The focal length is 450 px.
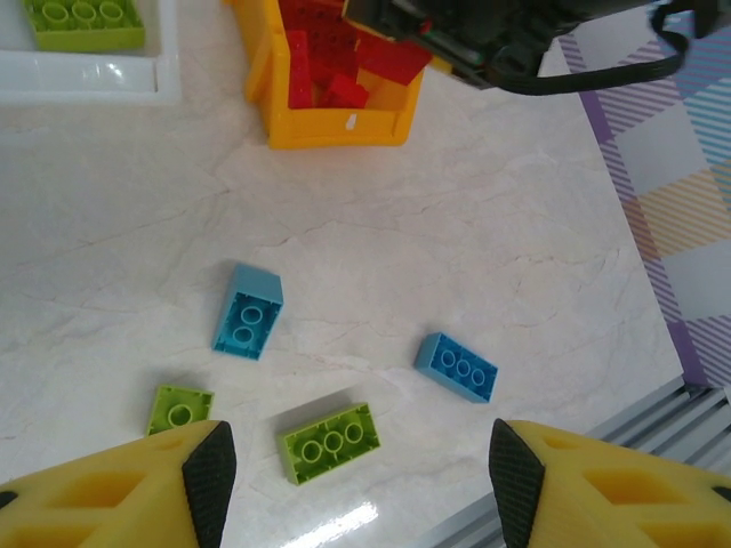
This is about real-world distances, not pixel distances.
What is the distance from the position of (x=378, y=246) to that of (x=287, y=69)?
0.15 metres

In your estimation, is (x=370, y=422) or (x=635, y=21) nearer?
(x=370, y=422)

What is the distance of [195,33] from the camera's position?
1.131 feet

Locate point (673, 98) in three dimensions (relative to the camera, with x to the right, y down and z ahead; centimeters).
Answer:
(38.9, -21.9, 54.8)

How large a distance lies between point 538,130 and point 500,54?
0.32 metres

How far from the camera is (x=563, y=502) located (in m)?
0.06

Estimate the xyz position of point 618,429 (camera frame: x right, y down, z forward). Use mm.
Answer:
(266, 159, 456)

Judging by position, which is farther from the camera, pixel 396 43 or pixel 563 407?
pixel 563 407

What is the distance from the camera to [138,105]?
1.018ft

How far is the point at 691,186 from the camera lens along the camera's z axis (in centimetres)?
54.8

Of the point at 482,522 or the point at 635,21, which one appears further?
the point at 635,21

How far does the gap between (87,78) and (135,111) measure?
0.05m

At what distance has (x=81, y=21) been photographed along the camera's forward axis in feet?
0.93

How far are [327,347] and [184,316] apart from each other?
0.334ft

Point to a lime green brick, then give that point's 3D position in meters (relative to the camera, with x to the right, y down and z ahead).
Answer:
(332, 441), at (-0.017, 0.111, 0.299)

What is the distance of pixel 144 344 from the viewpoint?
10.85 inches

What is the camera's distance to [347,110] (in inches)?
13.16

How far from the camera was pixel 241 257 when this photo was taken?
31.7 centimetres
